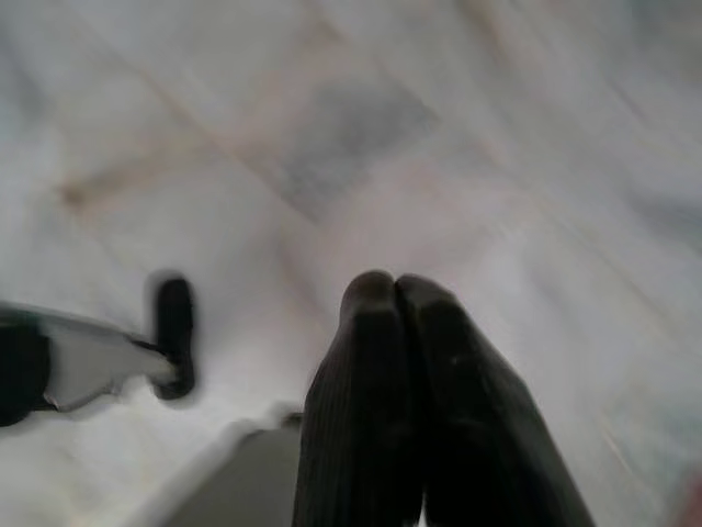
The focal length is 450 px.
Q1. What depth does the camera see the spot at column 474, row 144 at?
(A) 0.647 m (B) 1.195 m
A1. (A) 0.647 m

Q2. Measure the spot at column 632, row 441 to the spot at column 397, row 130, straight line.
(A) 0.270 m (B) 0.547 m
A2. (B) 0.547 m

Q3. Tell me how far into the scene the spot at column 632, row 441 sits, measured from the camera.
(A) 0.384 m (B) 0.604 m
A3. (B) 0.604 m

